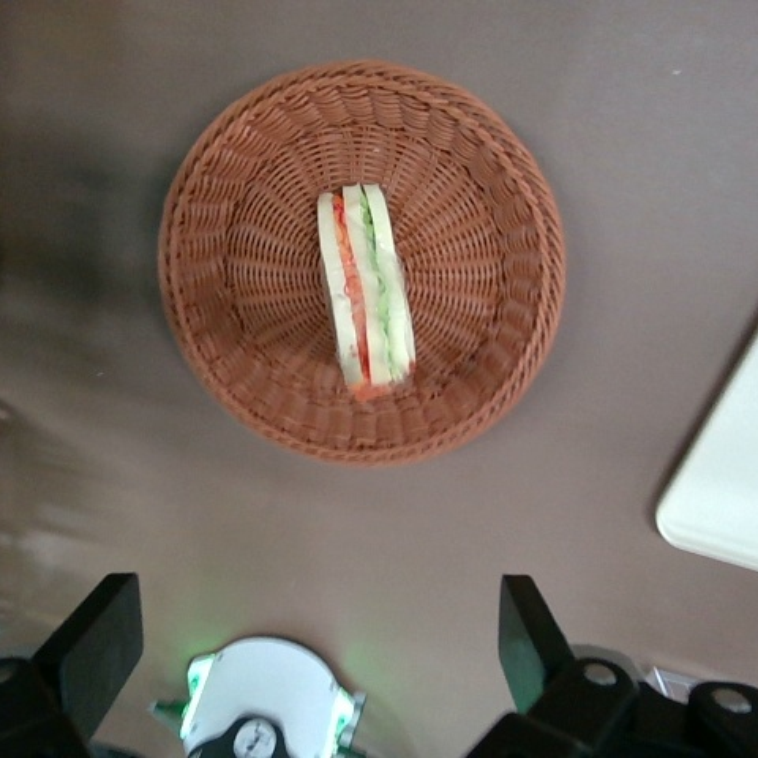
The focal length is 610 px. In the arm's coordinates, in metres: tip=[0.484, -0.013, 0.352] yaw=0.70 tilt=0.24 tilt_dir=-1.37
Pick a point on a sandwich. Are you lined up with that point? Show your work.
Sandwich: pixel (367, 285)
Going straight down, the gripper lands at: (394, 323)
Error right in the picture: about -0.020 m
Error up in the picture: about 0.022 m
Picture right, in the arm's axes = (cos(yaw), sin(yaw)) = (cos(0.70), sin(0.70)) = (0.765, 0.644)
Picture up, in the arm's axes = (-sin(yaw), cos(yaw)) = (-0.644, 0.765)
Move = error right * picture right + error up * picture up = -0.020 * (0.765, 0.644) + 0.022 * (-0.644, 0.765) = (-0.029, 0.004) m
Target = tip + move = (0.484, -0.013) + (-0.029, 0.004) = (0.455, -0.009) m
Length of the move = sqrt((-0.029)^2 + 0.004^2) = 0.029 m
Lined up (within 0.02 m)? 0.029 >= 0.02, so no
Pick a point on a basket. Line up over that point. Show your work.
Basket: pixel (495, 190)
Going straight down, the gripper lands at: (394, 323)
Error right in the picture: about 0.065 m
Error up in the picture: about 0.077 m
Picture right, in the arm's axes = (cos(yaw), sin(yaw)) = (cos(0.70), sin(0.70)) = (0.765, 0.644)
Picture up, in the arm's axes = (-sin(yaw), cos(yaw)) = (-0.644, 0.765)
Move = error right * picture right + error up * picture up = 0.065 * (0.765, 0.644) + 0.077 * (-0.644, 0.765) = (0.000, 0.101) m
Target = tip + move = (0.484, -0.013) + (0.000, 0.101) = (0.484, 0.088) m
Length of the move = sqrt(0.000^2 + 0.101^2) = 0.101 m
Lined up already (within 0.02 m)? 0.101 >= 0.02, so no
